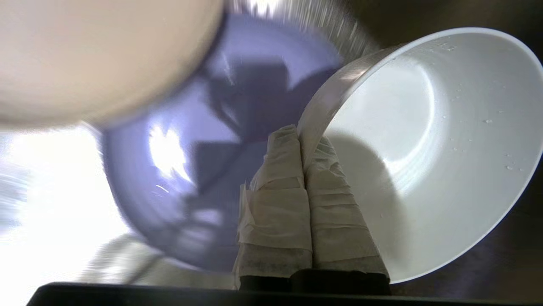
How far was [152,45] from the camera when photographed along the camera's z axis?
201mm

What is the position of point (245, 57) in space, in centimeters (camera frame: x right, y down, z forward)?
(-2.2, -7.8, 22.2)

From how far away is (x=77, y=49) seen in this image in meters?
0.195

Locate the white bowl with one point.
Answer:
(429,140)

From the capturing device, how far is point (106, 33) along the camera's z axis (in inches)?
7.81

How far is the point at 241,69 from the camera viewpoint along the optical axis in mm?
223

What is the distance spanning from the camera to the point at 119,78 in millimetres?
197

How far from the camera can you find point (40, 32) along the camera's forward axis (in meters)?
0.188

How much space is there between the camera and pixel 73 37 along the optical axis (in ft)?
0.636

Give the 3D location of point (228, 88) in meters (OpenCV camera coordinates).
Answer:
(-0.036, -0.054, 0.224)

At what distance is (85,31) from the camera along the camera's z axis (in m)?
0.195
